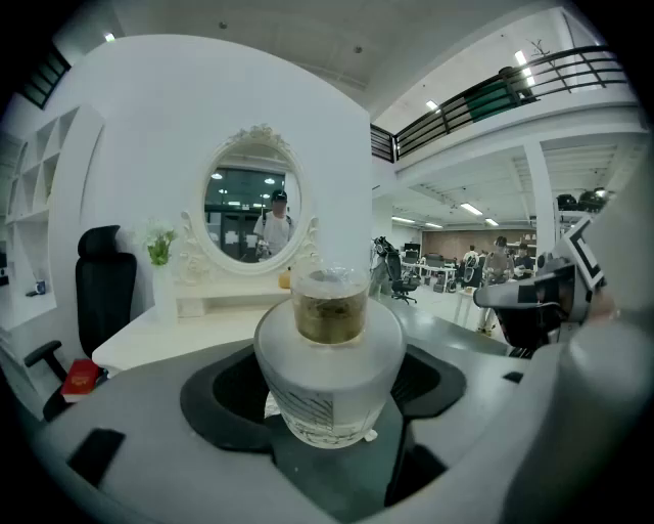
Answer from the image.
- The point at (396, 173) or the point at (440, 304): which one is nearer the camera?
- The point at (396, 173)
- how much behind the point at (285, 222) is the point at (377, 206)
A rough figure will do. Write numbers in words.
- Two hundred eighty-eight centimetres
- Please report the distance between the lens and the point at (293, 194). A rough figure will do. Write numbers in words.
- Seventy-one centimetres
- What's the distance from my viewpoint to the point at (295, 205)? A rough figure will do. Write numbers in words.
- Seventy-two centimetres
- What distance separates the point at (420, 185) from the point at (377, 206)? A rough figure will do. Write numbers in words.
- One hundred sixteen centimetres
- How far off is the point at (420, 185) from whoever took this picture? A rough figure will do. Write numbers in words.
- Three hundred fourteen centimetres
